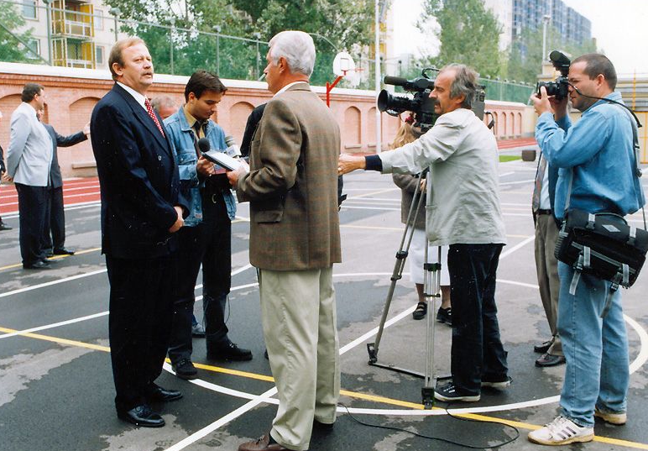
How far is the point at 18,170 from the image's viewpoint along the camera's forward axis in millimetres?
8975

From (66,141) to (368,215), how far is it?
253 inches

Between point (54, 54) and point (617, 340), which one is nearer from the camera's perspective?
point (617, 340)

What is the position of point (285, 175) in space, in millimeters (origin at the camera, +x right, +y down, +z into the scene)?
(-191, -248, 3520)

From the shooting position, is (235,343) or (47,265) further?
(47,265)

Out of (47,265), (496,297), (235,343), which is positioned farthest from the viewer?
(47,265)

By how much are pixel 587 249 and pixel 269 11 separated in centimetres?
4207

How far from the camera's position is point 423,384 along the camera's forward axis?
4833 mm

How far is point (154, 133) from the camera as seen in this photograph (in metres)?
4.05

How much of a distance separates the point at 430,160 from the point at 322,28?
43.1 metres

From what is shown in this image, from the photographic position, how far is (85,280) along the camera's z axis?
8299mm

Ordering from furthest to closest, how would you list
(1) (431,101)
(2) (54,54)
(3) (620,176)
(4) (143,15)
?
(4) (143,15) > (2) (54,54) > (1) (431,101) > (3) (620,176)

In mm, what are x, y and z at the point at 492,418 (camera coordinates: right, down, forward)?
(1019, 1169, 4257)

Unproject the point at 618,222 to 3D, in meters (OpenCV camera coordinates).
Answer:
(1.59, -0.01, 3.79)

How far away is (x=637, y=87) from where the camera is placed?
123ft

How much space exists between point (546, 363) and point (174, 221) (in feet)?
9.65

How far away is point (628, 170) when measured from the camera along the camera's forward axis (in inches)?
151

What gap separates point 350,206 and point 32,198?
818 cm

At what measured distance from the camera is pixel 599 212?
386cm

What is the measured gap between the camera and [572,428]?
3.89m

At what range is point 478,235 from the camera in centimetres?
430

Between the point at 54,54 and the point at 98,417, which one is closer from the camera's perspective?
the point at 98,417

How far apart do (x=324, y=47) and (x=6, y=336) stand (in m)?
42.0
